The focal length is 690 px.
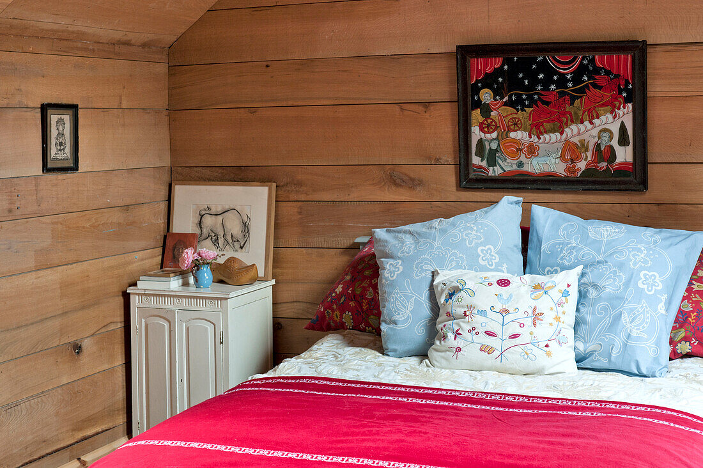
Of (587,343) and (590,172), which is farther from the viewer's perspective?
(590,172)

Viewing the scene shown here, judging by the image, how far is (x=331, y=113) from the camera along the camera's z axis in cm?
282

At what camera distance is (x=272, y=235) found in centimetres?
291

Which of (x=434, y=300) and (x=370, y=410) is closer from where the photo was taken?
(x=370, y=410)

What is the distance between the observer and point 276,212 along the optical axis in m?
2.94

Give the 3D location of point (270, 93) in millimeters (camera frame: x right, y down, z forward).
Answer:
(-339, -586, 2891)

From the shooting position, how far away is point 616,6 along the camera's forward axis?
2438 millimetres

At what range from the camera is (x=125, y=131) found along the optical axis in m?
2.82

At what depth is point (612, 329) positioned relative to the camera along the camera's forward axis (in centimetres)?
194

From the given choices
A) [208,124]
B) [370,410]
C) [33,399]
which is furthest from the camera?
[208,124]

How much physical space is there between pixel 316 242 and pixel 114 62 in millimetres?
1072

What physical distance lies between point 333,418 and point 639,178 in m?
1.54

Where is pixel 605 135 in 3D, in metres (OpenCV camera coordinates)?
(0.90, -0.35, 2.47)

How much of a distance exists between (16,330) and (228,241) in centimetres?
91

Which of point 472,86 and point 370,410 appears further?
point 472,86

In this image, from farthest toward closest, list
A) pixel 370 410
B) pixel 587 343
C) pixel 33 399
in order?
1. pixel 33 399
2. pixel 587 343
3. pixel 370 410

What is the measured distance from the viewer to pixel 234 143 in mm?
2961

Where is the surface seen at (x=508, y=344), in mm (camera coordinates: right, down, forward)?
(431, 304, 1908)

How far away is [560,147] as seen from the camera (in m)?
2.53

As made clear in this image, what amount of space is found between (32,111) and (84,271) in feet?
2.01

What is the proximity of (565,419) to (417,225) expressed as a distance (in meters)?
0.92

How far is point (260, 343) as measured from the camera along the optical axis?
2.85 metres

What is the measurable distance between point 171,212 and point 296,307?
0.70m
